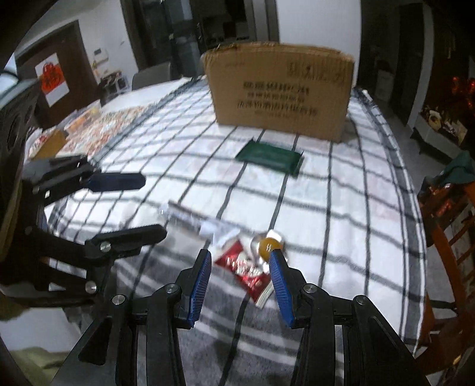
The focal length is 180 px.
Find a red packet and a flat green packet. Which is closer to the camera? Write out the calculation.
Red packet: at (245, 269), depth: about 15.5 cm
Flat green packet: at (270, 156), depth: about 24.9 cm
Depths: 15.5 < 24.9
Answer: red packet
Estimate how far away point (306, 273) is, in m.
0.159
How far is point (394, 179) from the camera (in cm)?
21.1
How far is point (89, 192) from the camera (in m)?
0.279
